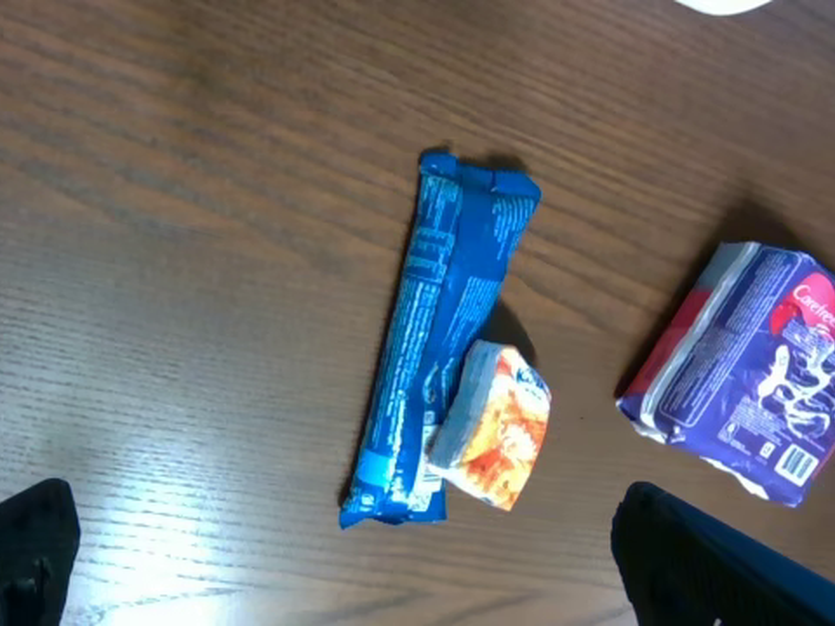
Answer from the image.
Query: am i left of the white label at [790, 456]
Result: yes
